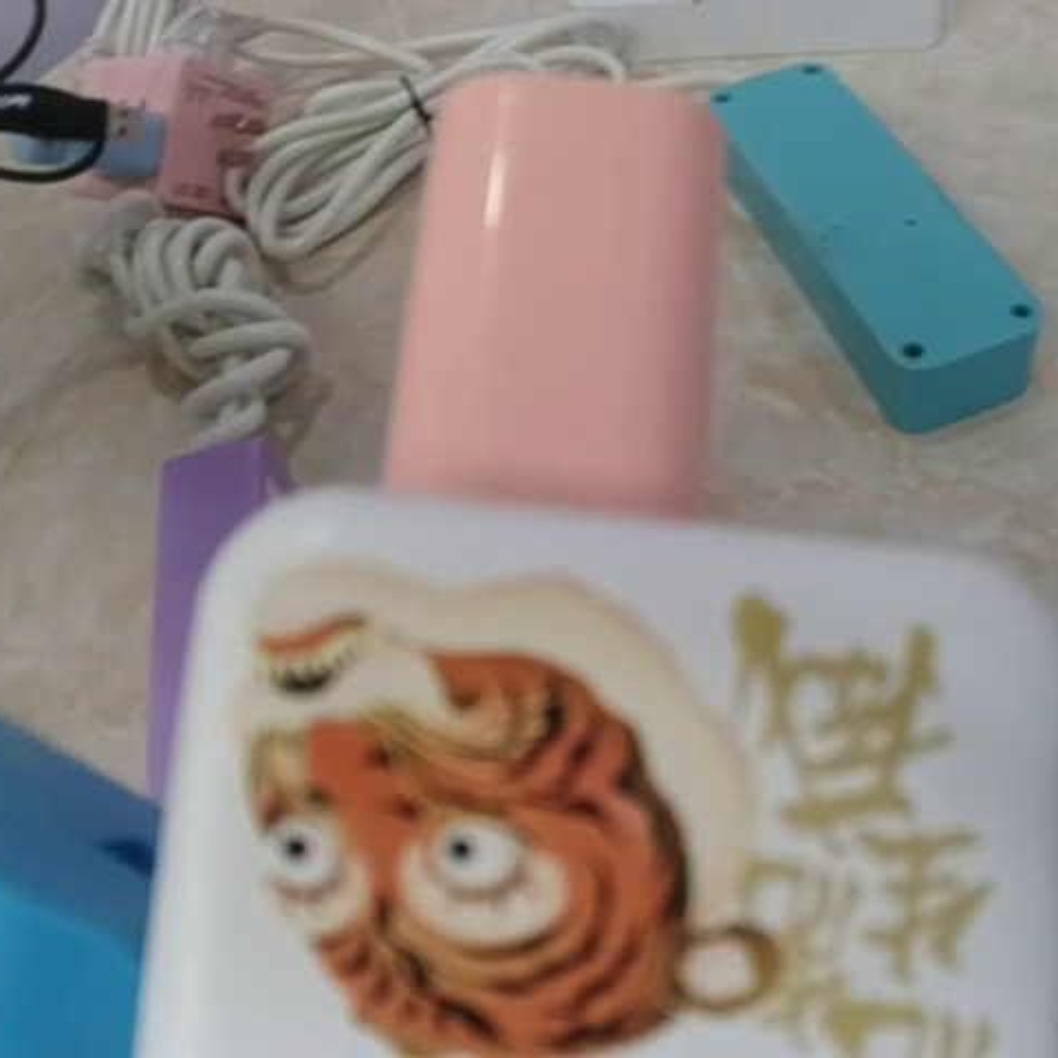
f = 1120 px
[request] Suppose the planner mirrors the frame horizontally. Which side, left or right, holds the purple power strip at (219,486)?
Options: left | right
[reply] right
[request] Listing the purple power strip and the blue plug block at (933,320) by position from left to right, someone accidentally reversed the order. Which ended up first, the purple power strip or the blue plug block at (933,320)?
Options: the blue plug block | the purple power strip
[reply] the blue plug block
